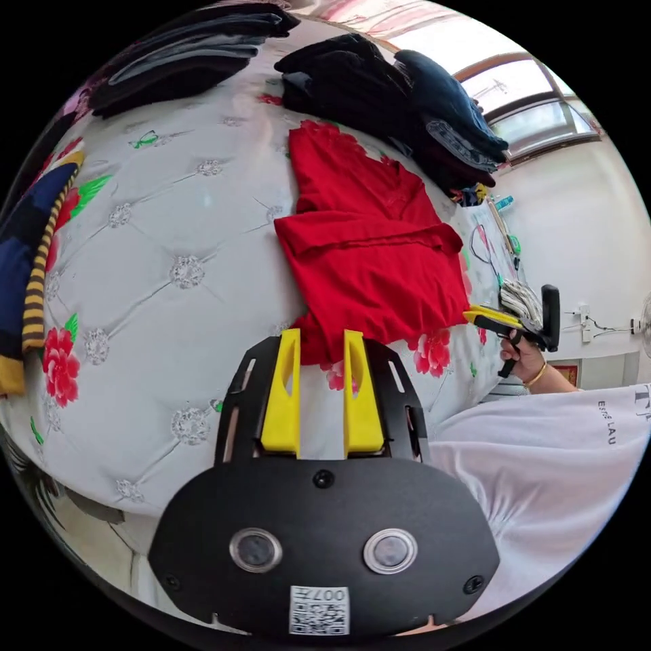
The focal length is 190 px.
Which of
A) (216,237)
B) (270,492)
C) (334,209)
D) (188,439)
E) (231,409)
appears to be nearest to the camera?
(270,492)

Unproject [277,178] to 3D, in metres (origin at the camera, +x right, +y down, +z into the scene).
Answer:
(-0.070, -0.212, 0.211)

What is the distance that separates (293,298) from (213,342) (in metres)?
0.095

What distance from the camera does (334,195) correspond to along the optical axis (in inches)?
8.96

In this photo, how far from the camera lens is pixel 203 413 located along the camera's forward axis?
14.5 cm

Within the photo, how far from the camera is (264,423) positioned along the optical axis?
0.220ft

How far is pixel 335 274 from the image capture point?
0.209m

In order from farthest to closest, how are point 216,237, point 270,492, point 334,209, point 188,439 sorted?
point 334,209, point 216,237, point 188,439, point 270,492

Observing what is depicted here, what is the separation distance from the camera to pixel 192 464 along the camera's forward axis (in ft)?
0.419

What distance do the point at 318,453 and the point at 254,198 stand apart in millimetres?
312

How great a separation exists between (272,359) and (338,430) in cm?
15.6

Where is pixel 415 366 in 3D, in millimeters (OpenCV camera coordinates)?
(140, 57, 281)

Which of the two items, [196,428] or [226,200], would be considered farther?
[226,200]

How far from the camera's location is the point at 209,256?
166 millimetres

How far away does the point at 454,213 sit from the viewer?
0.499 m

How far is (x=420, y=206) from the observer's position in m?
0.353

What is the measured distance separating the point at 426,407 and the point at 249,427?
316 millimetres

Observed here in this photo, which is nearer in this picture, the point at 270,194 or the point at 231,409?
the point at 231,409

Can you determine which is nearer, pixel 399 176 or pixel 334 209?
pixel 334 209

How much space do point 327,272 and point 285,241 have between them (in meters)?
0.059

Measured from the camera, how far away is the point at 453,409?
1.099ft

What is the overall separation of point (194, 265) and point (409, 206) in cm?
40.5

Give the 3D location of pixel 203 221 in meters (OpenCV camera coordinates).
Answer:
(-0.136, -0.120, 0.164)
